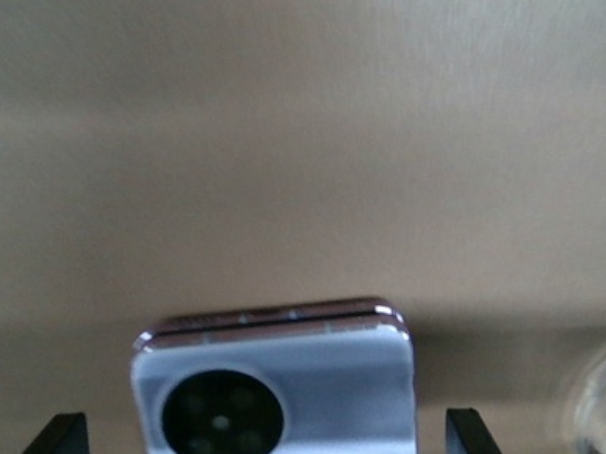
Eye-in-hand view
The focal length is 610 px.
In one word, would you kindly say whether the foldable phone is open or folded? Folded
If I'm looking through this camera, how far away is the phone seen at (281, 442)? 17 centimetres.
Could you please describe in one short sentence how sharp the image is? The image is rather soft and slightly blurry.
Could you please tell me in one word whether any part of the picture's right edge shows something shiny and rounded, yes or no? Yes
